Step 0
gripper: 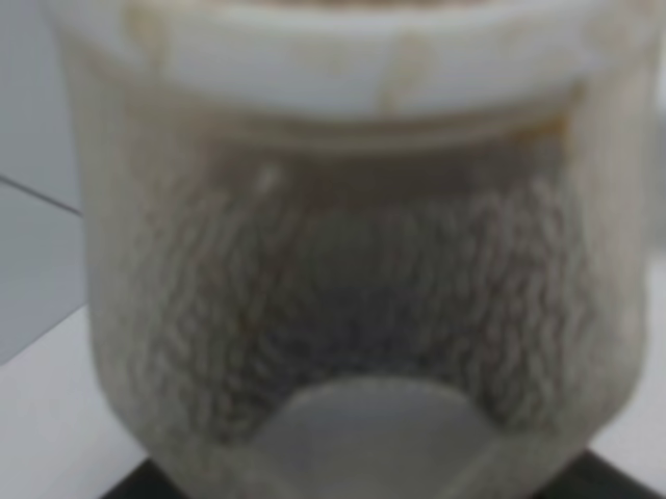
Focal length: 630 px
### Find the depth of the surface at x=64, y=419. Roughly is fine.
Roughly 29 centimeters from the viewpoint.

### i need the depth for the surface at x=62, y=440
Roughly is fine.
It's 29 centimeters away.

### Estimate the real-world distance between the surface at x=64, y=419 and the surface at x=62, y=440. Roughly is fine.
approx 1 centimeter

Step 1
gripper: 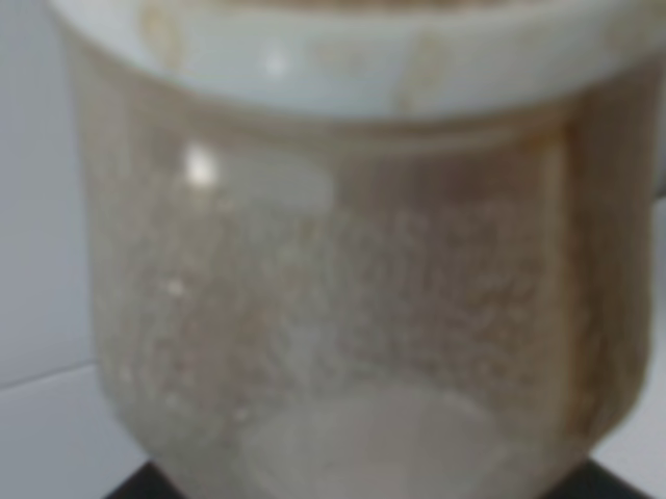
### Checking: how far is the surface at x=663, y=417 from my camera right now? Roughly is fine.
It's 26 centimeters away.

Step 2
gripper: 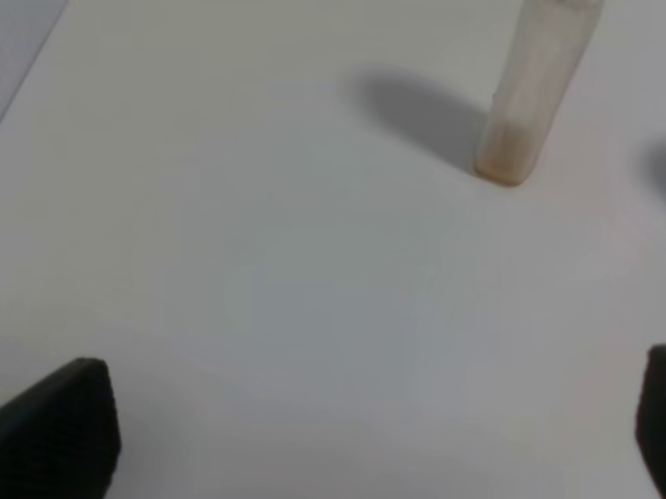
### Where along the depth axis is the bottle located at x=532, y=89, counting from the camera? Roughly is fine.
Estimated at 39 centimeters.

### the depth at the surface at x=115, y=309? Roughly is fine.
37 centimeters.

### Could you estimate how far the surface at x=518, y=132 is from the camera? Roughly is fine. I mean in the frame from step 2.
Maybe 41 centimeters.

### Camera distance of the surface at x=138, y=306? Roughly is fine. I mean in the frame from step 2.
37 centimeters from the camera.

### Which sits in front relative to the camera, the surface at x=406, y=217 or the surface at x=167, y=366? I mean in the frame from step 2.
That would be the surface at x=167, y=366.

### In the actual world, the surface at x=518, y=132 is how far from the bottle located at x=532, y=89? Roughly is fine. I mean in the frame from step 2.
~3 centimeters

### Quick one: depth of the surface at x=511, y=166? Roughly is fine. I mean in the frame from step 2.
I'd say 44 centimeters.

